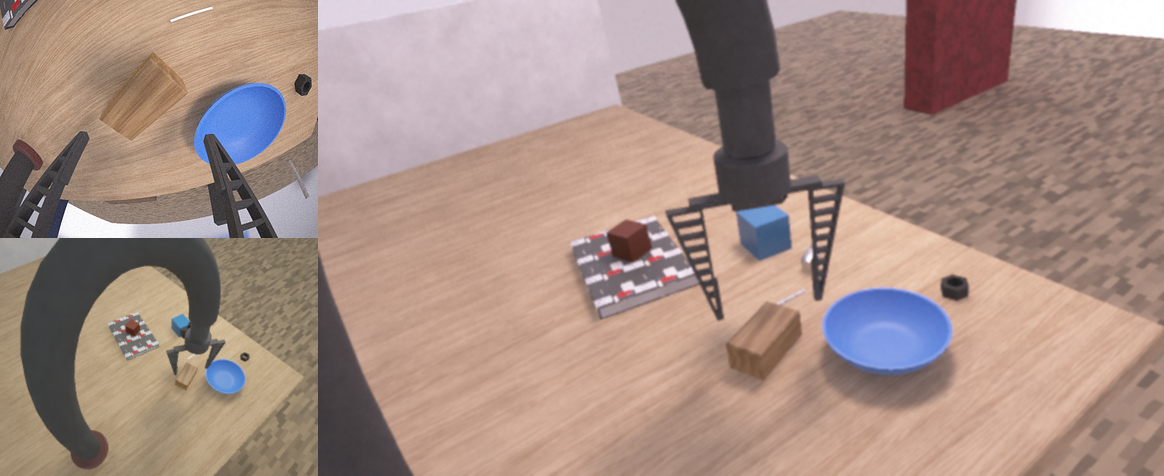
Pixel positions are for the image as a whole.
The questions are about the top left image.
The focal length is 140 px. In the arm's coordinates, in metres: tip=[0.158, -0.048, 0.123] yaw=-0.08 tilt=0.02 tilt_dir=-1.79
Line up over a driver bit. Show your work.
Driver bit: at (191, 14)
Where the gripper would land: (146, 115)
Gap right in the picture ≈ 0.036 m
Gap up in the picture ≈ 0.082 m
Picture right, in the arm's axes = (cos(yaw), sin(yaw)) = (cos(-0.08), sin(-0.08)) = (0.997, -0.080)
Picture up, in the arm's axes = (-sin(yaw), cos(yaw)) = (0.080, 0.997)
Move = gap right × picture right + gap up × picture up = 0.036 × (0.997, -0.080) + 0.082 × (0.080, 0.997) = (0.042, 0.079) m
Goal = tip + move = (0.158, -0.048) + (0.042, 0.079) = (0.200, 0.031) m
Length of the move = √(0.042² + 0.079²) = 0.089 m
Lined up to begin with (within 0.02 m)? 0.089 ≥ 0.02, so no
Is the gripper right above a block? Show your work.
Block: at (143, 97)
Where the gripper would land: (146, 115)
Gap right in the picture ≈ -0.001 m
Gap up in the picture ≈ 0.017 m
Picture right, in the arm's axes = (cos(yaw), sin(yaw)) = (cos(-0.08), sin(-0.08)) = (0.997, -0.080)
Picture up, in the arm's axes = (-sin(yaw), cos(yaw)) = (0.080, 0.997)
Move = gap right × picture right + gap up × picture up = -0.001 × (0.997, -0.080) + 0.017 × (0.080, 0.997) = (0.000, 0.017) m
Goal = tip + move = (0.158, -0.048) + (0.000, 0.017) = (0.158, -0.031) m
Length of the move = √(0.000² + 0.017²) = 0.017 m
Lined up (within 0.02 m)? 0.017 < 0.02, so yes
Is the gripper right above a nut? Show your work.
Nut: at (301, 83)
Where the gripper would land: (146, 115)
Gap right in the picture ≈ 0.188 m
Gap up in the picture ≈ 0.039 m
Picture right, in the arm's axes = (cos(yaw), sin(yaw)) = (cos(-0.08), sin(-0.08)) = (0.997, -0.080)
Picture up, in the arm's axes = (-sin(yaw), cos(yaw)) = (0.080, 0.997)
Move = gap right × picture right + gap up × picture up = 0.188 × (0.997, -0.080) + 0.039 × (0.080, 0.997) = (0.191, 0.024) m
Goal = tip + move = (0.158, -0.048) + (0.191, 0.024) = (0.349, -0.024) m
Length of the move = √(0.191² + 0.024²) = 0.193 m
Lined up (within 0.02 m)? 0.193 ≥ 0.02, so no
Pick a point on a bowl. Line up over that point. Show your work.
Bowl: at (243, 121)
Where the gripper would land: (146, 115)
Gap right in the picture ≈ 0.113 m
Gap up in the picture ≈ -0.025 m
Picture right, in the arm's axes = (cos(yaw), sin(yaw)) = (cos(-0.08), sin(-0.08)) = (0.997, -0.080)
Picture up, in the arm's axes = (-sin(yaw), cos(yaw)) = (0.080, 0.997)
Move = gap right × picture right + gap up × picture up = 0.113 × (0.997, -0.080) + (-0.025) × (0.080, 0.997) = (0.111, -0.034) m
Goal = tip + move = (0.158, -0.048) + (0.111, -0.034) = (0.269, -0.082) m
Length of the move = √(0.111² + (-0.034)²) = 0.116 m
Lined up to begin with (within 0.02 m)? 0.116 ≥ 0.02, so no
